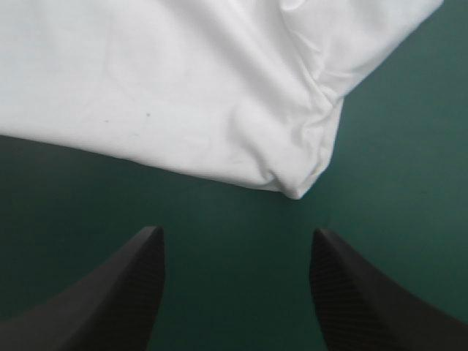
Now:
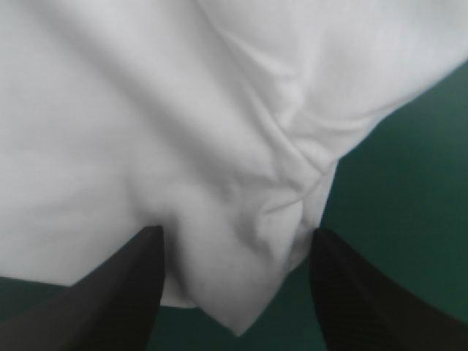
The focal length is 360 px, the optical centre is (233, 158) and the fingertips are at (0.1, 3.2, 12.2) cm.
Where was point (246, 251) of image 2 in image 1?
[297, 148]
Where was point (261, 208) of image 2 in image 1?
[304, 124]
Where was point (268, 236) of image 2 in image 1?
[307, 139]
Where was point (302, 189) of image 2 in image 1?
[324, 113]
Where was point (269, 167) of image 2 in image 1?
[307, 101]
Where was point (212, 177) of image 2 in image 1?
[277, 111]
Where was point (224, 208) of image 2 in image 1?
[283, 127]
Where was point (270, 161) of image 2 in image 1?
[308, 98]
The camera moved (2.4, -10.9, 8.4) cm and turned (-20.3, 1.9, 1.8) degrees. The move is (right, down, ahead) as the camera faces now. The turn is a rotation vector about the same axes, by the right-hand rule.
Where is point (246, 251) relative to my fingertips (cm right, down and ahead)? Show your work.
Match in image 1: (297, 148)
Lens distortion: small
Without the rotation = (297, 148) rotated by (20.3, -1.9, -1.8) degrees = (287, 12)
Shift in y = 12 - 251 = -239 px
Pixels from centre = 12 - 158 = -146 px
Depth = (focal length · move down - pixels from centre · move ahead) / shift = (360 · (-10.9) - (-146) · 8.4) / (-239) = (-3924 - (-1226.4)) / (-239) = -2697.6 / (-239) = 11.3 cm
Right of the camera = (x - centre x) · depth / focal length = (246 - 233) · 11.3 / 360 = 0.4 cm
Down from the camera = (y - centre y) · depth / focal length = (251 - 158) · 11.3 / 360 = 2.9 cm
Offset = (right, down, depth) - fingertips = (0.4, 2.9, 11.3) - (0.1, 3.2, 12.2) = (0.3, -0.3, -0.9) cm
Between the fingers? yes
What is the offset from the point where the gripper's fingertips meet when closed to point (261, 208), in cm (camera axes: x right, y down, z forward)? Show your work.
Match in image 1: (304, 124)
Lens distortion: small
Without the rotation = (304, 124) rotated by (20.3, -1.9, -1.8) degrees = (295, -17)
Shift in y = -17 - 208 = -225 px
Pixels from centre = -17 - 158 = -175 px
Depth = (focal length · move down - pixels from centre · move ahead) / shift = (360 · (-10.9) - (-175) · 8.4) / (-225) = (-3924 - (-1470)) / (-225) = -2454 / (-225) = 10.9 cm
Right of the camera = (x - centre x) · depth / focal length = (261 - 233) · 10.9 / 360 = 0.8 cm
Down from the camera = (y - centre y) · depth / focal length = (208 - 158) · 10.9 / 360 = 1.5 cm
Offset = (right, down, depth) - fingertips = (0.8, 1.5, 10.9) - (0.1, 3.2, 12.2) = (0.7, -1.7, -1.3) cm
Between the fingers? no
